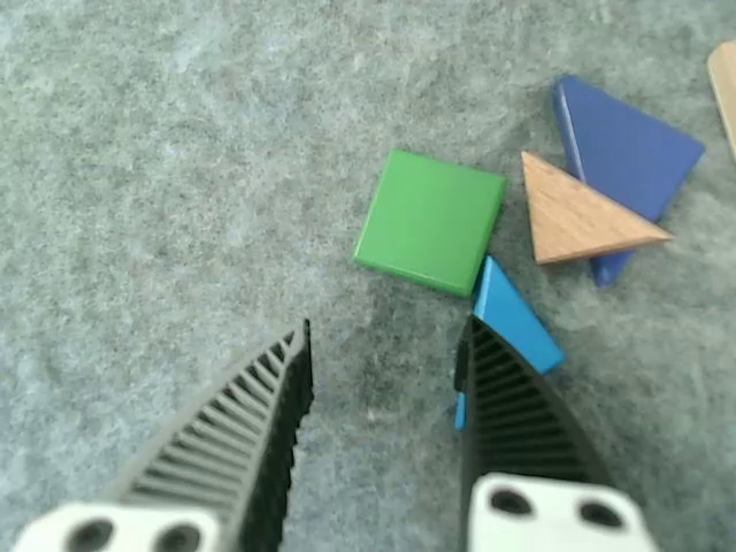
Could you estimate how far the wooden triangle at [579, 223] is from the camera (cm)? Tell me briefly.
Roughly 12.6 centimeters.

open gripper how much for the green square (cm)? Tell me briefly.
Somewhere near 3.1 centimeters.

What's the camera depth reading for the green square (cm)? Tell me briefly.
About 13.6 centimeters from the camera.

